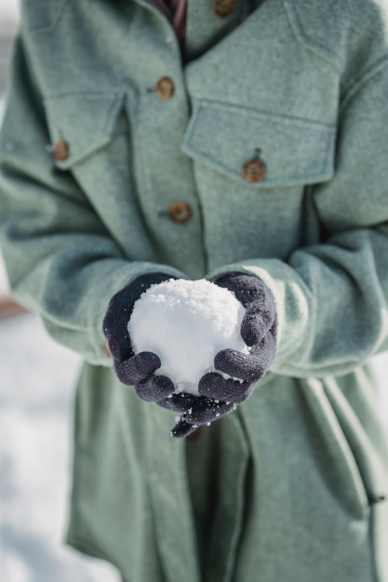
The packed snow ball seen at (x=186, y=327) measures 3.6 inches across.
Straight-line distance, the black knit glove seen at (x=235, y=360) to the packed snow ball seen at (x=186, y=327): 1.9 inches.
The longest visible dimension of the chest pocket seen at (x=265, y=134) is 5.2 inches.
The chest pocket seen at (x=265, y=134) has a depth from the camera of 31.4 inches.
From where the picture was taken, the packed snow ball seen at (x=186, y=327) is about 27.2 inches away.
